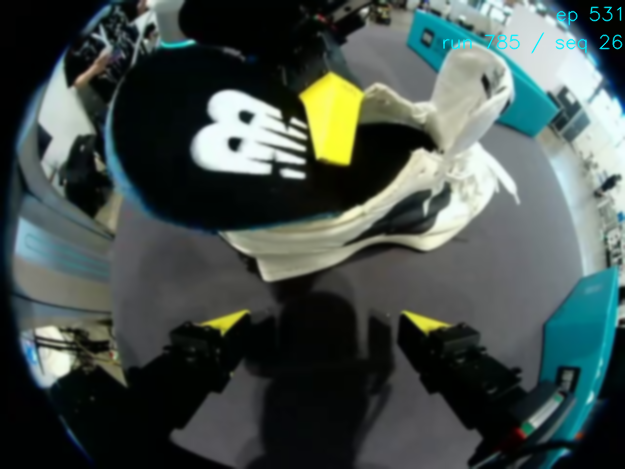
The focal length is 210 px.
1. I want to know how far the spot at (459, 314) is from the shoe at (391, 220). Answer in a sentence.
The straight-line distance between the spot at (459, 314) and the shoe at (391, 220) is 0.144 meters.
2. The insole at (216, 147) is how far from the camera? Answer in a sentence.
Looking through the camera, the insole at (216, 147) is about 0.045 meters away.
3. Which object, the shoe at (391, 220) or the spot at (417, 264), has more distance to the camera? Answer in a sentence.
As for the shoe at (391, 220) and the spot at (417, 264), the farther away is the spot at (417, 264).
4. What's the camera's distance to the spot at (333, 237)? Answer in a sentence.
Looking through the camera, the spot at (333, 237) is about 0.118 meters away.
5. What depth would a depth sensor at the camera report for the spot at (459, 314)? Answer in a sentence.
The estimated depth of the spot at (459, 314) from the camera is 0.174 meters.
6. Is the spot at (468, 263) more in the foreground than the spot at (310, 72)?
no
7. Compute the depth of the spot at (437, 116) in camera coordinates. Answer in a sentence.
The picture puts the spot at (437, 116) at a depth of 0.092 meters.
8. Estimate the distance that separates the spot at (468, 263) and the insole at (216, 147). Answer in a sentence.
The real-world distance between the spot at (468, 263) and the insole at (216, 147) is approximately 0.242 meters.
